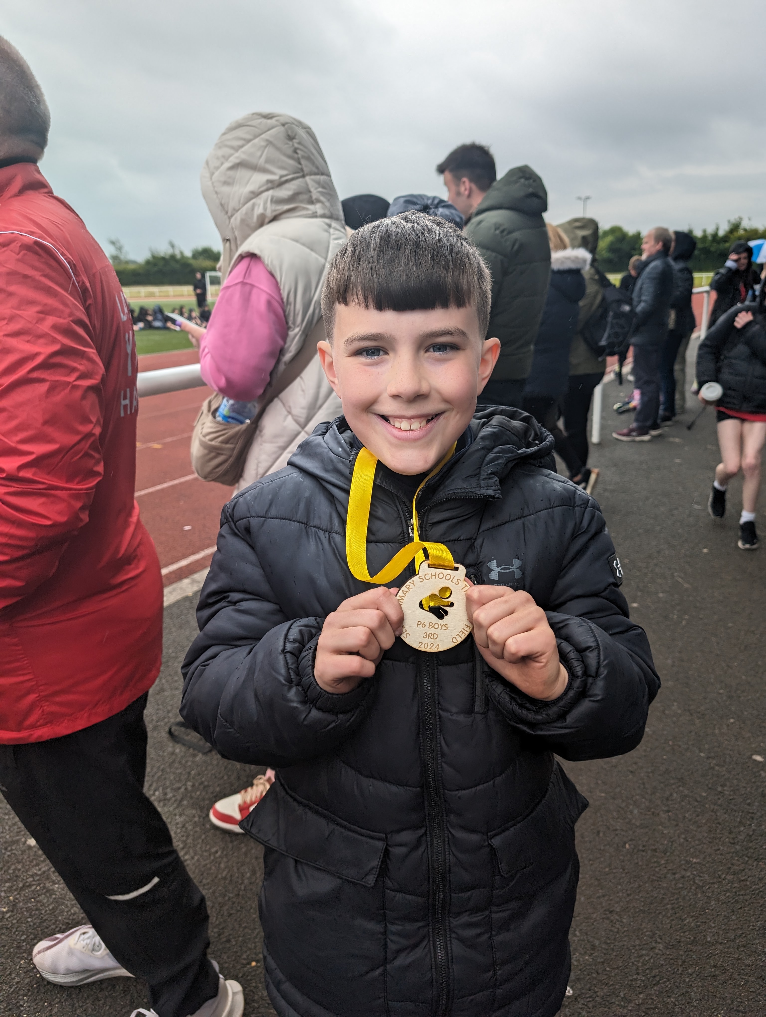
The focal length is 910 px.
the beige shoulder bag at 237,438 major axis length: 0.41 meters
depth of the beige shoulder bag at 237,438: 1.93 meters
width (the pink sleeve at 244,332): 0.15 meters
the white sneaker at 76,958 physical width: 0.11 meters
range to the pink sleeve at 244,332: 1.78 meters
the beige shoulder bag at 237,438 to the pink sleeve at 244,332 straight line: 0.25 meters
